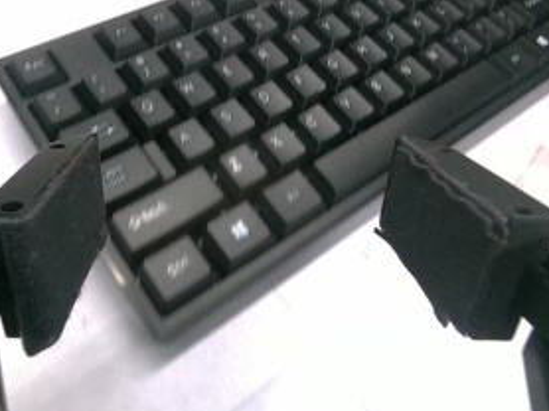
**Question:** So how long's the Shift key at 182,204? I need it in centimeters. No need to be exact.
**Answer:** Around 4 cm.

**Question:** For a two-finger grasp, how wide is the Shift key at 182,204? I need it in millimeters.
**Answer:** Around 17 mm.

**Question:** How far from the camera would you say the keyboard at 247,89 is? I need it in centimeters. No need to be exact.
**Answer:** Around 17 cm.

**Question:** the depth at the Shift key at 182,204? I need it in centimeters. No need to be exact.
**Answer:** Around 14 cm.

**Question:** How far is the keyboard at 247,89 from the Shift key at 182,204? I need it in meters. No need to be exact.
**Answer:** Around 0.06 m.

